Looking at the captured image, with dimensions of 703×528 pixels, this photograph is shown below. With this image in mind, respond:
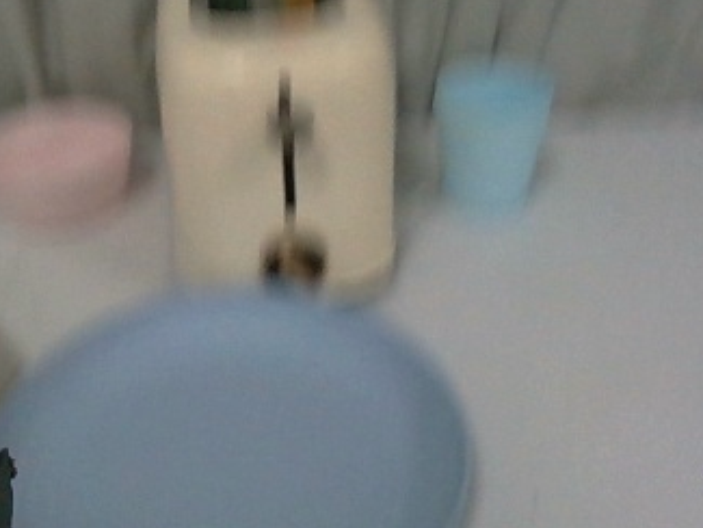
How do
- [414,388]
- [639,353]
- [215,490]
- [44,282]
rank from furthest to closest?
[44,282], [639,353], [414,388], [215,490]

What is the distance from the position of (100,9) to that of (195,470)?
0.359m

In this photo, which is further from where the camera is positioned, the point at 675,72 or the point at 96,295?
the point at 675,72

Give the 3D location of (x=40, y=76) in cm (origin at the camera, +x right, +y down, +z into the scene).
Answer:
(-23.8, -14.3, 63.6)

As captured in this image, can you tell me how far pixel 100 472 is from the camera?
0.404 meters

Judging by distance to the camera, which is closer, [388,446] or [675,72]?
[388,446]

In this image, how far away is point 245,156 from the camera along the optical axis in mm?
450

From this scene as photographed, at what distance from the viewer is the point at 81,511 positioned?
1.262 feet

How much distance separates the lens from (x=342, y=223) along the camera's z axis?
1.585 ft

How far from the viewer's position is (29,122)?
62.8cm

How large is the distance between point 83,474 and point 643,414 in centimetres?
28.1

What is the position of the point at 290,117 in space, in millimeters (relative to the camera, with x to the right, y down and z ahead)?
(-31, -74, 435)

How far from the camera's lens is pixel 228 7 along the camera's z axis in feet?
1.625

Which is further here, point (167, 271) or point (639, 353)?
point (167, 271)

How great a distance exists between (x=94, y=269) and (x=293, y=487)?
22.5cm

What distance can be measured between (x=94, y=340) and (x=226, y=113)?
142 mm

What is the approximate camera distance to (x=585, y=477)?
41.8 centimetres

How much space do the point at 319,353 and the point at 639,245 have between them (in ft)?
0.775

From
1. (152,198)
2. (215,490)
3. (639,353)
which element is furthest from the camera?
(152,198)

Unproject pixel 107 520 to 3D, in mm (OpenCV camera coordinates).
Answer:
(-111, 117, 382)

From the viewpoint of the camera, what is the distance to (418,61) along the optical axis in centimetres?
66.3

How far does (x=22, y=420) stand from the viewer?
42.2cm

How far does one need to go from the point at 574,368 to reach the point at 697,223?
0.182 m
